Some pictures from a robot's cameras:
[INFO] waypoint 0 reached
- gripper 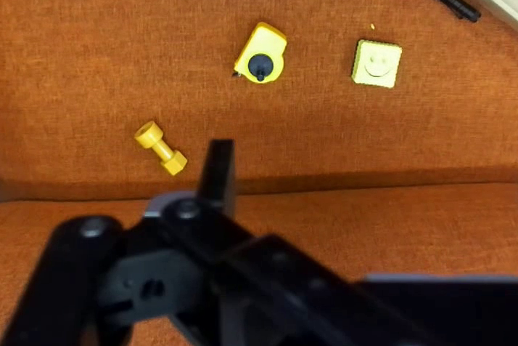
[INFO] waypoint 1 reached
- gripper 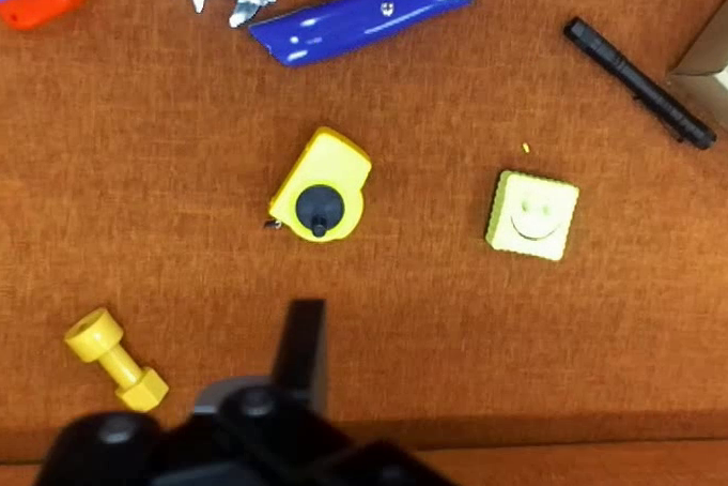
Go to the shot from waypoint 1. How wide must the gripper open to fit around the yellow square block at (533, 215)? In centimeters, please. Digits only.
5.4
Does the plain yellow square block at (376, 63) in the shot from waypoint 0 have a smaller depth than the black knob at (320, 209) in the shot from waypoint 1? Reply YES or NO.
NO
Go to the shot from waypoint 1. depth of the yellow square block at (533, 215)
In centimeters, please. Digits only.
51.2
